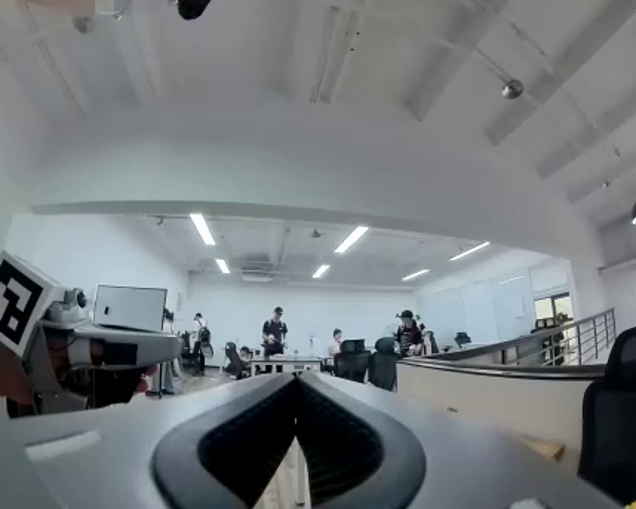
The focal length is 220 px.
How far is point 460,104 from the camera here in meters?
2.364

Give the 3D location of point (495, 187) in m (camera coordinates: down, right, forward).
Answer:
(-0.909, 2.381, 2.548)

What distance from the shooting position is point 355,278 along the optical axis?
596.9 centimetres

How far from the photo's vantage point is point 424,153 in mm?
2295

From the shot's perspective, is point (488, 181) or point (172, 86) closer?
point (172, 86)

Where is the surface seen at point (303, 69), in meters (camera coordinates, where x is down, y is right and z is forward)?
(-1.809, -0.114, 1.843)

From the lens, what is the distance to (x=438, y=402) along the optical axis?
3.647 feet

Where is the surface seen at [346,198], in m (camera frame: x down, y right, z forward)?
(-0.469, 0.236, 1.839)

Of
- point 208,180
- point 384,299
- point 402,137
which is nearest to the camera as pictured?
point 208,180

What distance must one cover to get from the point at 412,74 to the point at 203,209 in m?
2.603

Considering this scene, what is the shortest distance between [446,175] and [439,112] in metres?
1.021

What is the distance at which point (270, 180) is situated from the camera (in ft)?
5.623

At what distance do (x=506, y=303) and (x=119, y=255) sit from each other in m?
8.249

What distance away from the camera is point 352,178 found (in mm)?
1919

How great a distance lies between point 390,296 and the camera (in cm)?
633.0

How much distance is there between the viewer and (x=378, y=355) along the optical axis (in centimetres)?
233.5

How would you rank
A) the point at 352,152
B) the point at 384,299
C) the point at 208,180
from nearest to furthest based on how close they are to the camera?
1. the point at 208,180
2. the point at 352,152
3. the point at 384,299

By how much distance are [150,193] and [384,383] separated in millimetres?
2701

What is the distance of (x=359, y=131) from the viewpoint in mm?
2131

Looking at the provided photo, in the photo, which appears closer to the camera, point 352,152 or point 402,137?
point 352,152

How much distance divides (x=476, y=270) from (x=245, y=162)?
6.214 meters

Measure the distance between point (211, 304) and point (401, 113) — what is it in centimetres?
560.9

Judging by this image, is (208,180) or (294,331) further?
(294,331)
